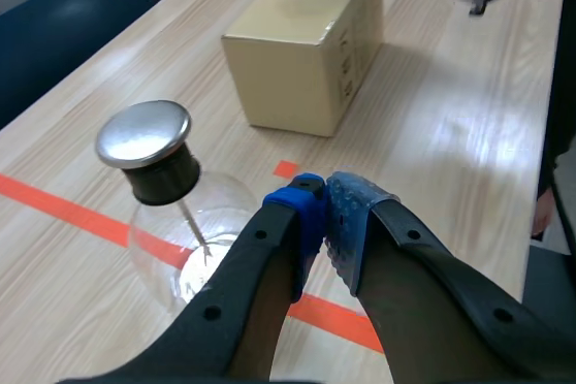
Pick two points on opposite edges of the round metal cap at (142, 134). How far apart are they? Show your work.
True span ≈ 4.9 cm
Edges: (98, 156), (187, 112)
Apparent span = sqrt((187 - 98)^2 + (156 - 112)^2) = 99 px
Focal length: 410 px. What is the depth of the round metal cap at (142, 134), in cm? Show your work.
Depth = focal length * true span / apparent span = 410 * 4.9 / 99 = 20.3 cm
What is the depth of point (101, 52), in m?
0.604
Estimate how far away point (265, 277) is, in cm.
7.9
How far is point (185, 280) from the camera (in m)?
0.256
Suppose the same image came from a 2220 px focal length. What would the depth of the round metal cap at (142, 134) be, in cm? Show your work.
Depth = focal length * true span / apparent span = 2220 * 4.9 / 99 = 109.9 cm
